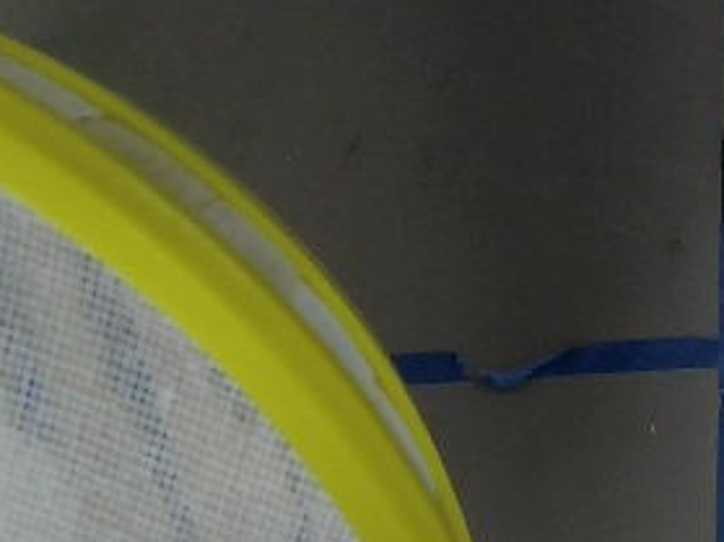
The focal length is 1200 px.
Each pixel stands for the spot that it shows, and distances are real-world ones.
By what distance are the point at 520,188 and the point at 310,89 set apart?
6.7cm

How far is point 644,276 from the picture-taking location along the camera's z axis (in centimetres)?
35.8

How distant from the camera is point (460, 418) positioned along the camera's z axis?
364 millimetres

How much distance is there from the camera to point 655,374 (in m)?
0.36

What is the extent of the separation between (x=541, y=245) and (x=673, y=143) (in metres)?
0.05

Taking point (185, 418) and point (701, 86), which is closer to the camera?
point (185, 418)

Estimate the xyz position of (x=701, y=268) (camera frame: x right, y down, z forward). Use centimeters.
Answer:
(10.2, -0.1, 35.8)

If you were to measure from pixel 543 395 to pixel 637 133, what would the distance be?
0.270ft

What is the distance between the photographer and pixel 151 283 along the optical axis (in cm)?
11.3

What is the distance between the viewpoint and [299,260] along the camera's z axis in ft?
0.46

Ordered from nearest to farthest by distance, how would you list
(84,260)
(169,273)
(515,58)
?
(169,273) < (84,260) < (515,58)

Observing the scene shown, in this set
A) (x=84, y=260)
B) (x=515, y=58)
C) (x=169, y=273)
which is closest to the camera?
(x=169, y=273)

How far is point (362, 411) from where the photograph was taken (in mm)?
119

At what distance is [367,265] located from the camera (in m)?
0.36

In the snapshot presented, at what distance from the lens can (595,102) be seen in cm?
35.0

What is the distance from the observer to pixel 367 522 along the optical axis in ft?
0.39

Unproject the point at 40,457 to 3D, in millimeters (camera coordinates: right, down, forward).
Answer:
(-43, 25, 162)

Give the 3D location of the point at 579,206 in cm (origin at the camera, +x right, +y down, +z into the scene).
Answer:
(6.4, -1.9, 35.5)

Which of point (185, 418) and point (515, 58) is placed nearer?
point (185, 418)

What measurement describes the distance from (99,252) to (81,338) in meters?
0.04

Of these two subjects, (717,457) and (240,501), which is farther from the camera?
(717,457)

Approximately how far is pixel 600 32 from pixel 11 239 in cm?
23.5

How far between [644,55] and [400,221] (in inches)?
3.32
